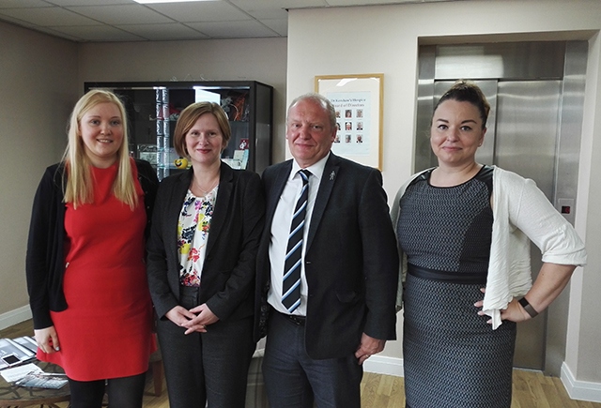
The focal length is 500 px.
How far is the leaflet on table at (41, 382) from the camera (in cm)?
229.9
